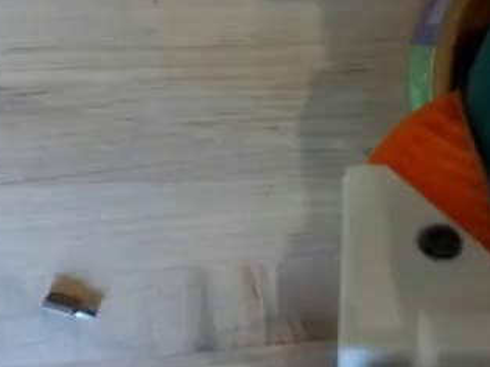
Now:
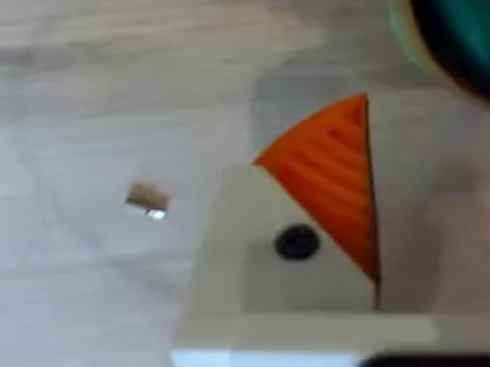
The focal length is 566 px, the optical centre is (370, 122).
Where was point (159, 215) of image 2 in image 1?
[88, 316]
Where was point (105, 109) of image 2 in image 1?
[31, 175]
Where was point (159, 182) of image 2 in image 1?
[92, 275]
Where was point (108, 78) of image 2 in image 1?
[38, 135]
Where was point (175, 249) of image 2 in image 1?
[110, 359]
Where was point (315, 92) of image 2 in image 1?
[307, 168]
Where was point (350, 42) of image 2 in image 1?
[357, 109]
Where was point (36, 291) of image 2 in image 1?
out of view
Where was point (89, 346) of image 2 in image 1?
out of view
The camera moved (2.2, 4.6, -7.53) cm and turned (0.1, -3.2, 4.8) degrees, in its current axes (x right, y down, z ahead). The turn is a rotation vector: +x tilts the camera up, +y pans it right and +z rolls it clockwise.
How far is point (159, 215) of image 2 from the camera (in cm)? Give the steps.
In image 1: (88, 316)
Lens distortion: small
Without the rotation = (88, 316) rotated by (-0.1, 3.2, -4.8) degrees = (143, 333)
Parallax in y = 333 - 215 = 118 px
Pixels from centre = 333 - 122 = 211 px
Depth = (focal length · move down - pixels from centre · move ahead) / parallax = (566 · 4.6 - 211 · (-7.53)) / 118 = (2603.6 - (-1588.83)) / 118 = 4192.43 / 118 = 35.5 cm
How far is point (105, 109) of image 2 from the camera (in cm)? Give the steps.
In image 1: (31, 175)
Lens distortion: small
Without the rotation = (31, 175) rotated by (-0.1, 3.2, -4.8) degrees = (78, 200)
Parallax in y = 200 - 109 = 91 px
Pixels from centre = 200 - 122 = 78 px
Depth = (focal length · move down - pixels from centre · move ahead) / parallax = (566 · 4.6 - 78 · (-7.53)) / 91 = (2603.6 - (-587.34)) / 91 = 3190.94 / 91 = 35.1 cm
